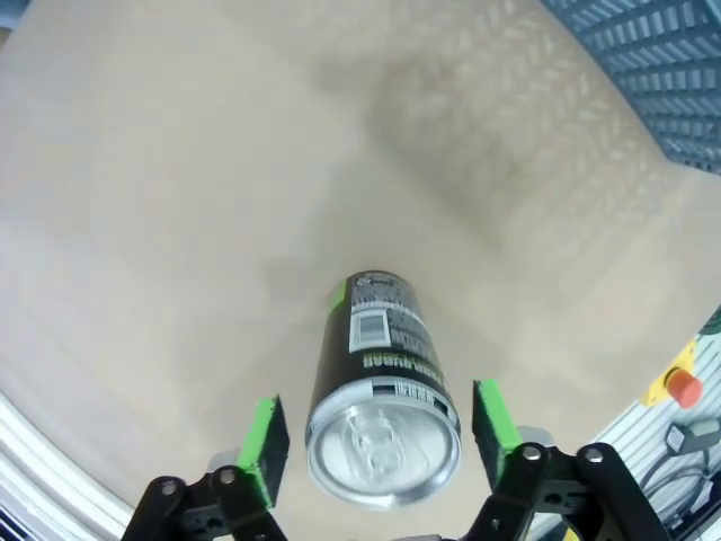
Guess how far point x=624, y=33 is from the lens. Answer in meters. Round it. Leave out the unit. 0.16
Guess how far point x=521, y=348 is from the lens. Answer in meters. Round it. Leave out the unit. 0.27
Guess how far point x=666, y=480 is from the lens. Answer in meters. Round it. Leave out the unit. 0.50
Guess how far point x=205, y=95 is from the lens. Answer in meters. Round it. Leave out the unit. 0.22
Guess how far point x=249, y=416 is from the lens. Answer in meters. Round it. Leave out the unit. 0.29
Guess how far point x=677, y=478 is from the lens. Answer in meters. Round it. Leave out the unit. 0.50
